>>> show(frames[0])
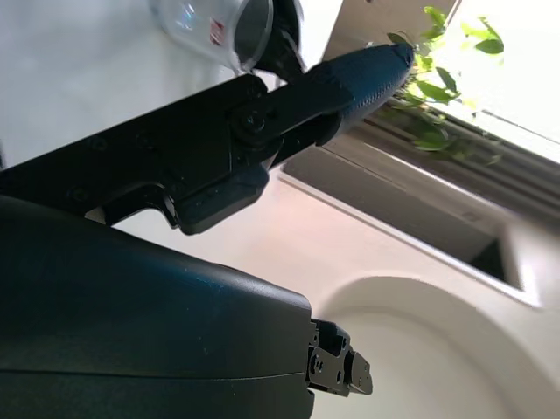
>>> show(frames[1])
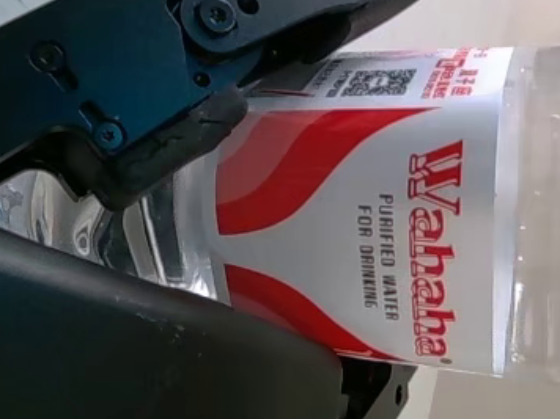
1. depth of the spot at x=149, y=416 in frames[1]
0.066 m
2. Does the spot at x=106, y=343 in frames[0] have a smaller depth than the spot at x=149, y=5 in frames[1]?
yes
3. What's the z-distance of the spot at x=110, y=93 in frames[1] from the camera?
0.076 m
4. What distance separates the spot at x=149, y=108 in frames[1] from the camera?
0.077 m
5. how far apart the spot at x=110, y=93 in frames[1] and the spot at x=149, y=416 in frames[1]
0.038 m
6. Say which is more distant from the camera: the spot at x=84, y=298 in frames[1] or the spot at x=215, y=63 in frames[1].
the spot at x=215, y=63 in frames[1]
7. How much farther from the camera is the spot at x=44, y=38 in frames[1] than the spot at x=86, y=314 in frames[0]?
0.022 m
